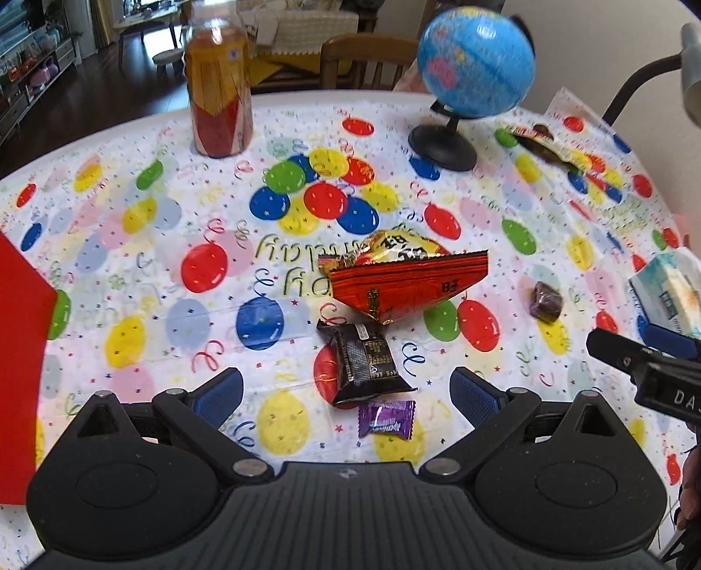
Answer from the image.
In the depth comparison of the red snack bag at pixel (407, 287) and the small dark brown candy at pixel (547, 301), the closer one is the red snack bag.
In this image, the depth of the black snack packet at pixel (366, 361) is roughly twenty-one centimetres.
The segment joining the purple candy at pixel (386, 418) and the black snack packet at pixel (366, 361) has a length of four centimetres.
With the surface at (287, 343) set to zero depth, the surface at (91, 204) sits at four centimetres.
The image puts the juice bottle at pixel (217, 88) at a depth of twenty-six centimetres.
The range from the camera to the purple candy at pixel (386, 418) is twenty-one centimetres.
The real-world distance between the juice bottle at pixel (217, 88) and the small dark brown candy at pixel (547, 301) is approximately thirty-eight centimetres.
distance from the red snack bag at pixel (407, 287) to the blue globe at pixel (473, 65) is roughly twenty-four centimetres
